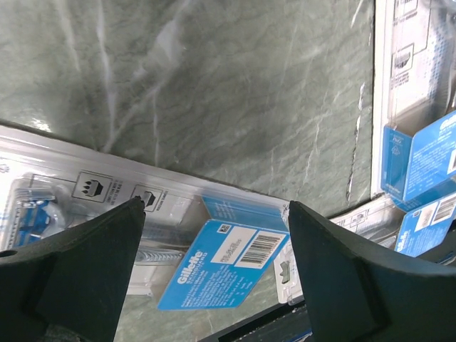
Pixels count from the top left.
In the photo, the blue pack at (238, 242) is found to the right of the gripper.
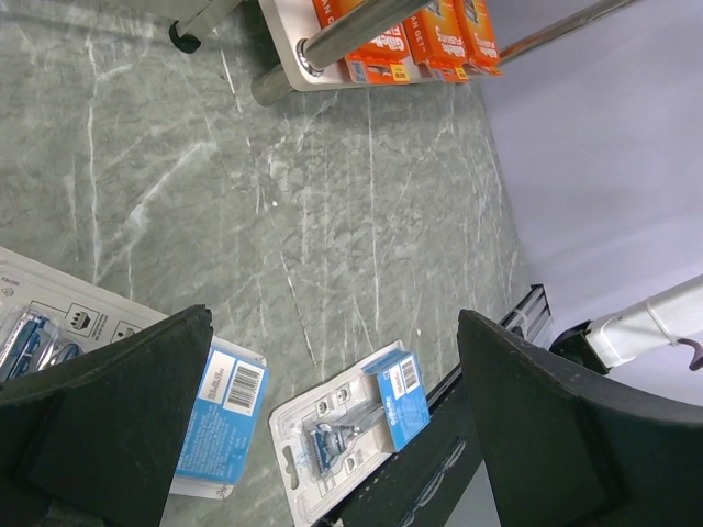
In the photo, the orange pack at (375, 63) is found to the right of the gripper.
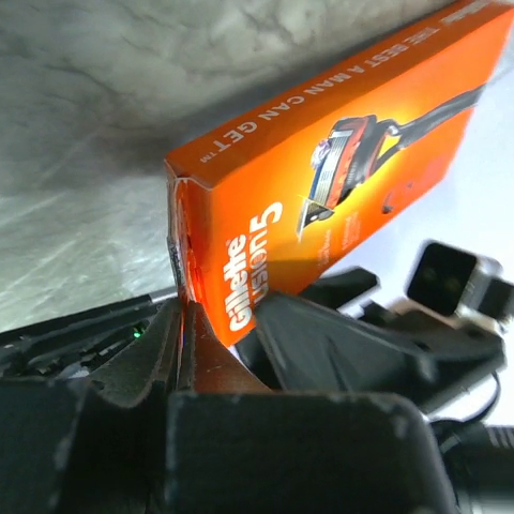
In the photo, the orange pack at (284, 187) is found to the right of the gripper.
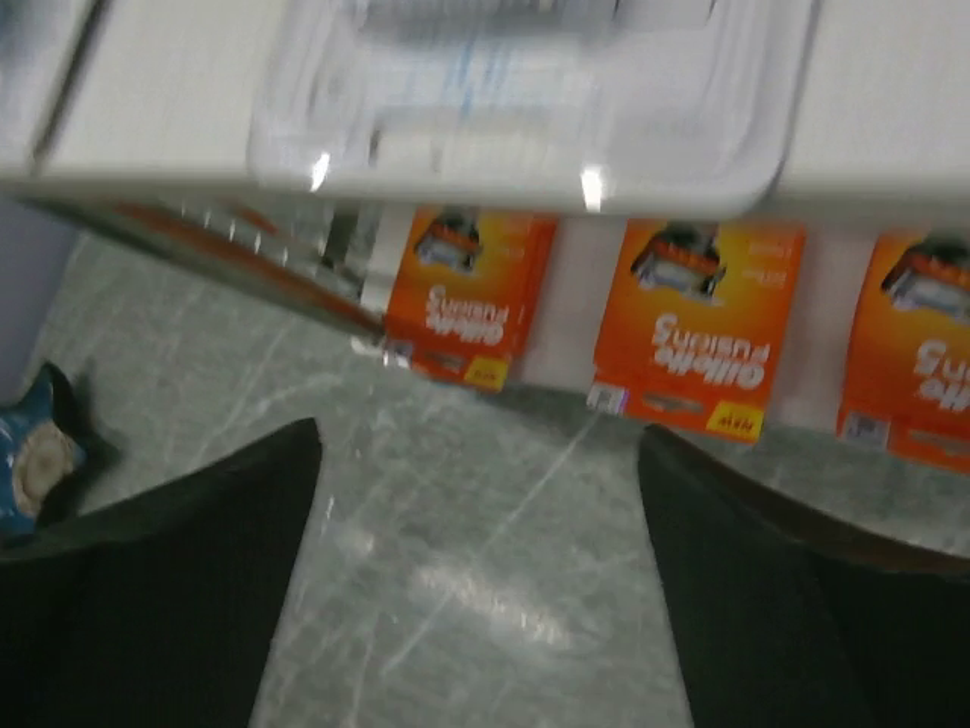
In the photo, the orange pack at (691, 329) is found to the right of the gripper.
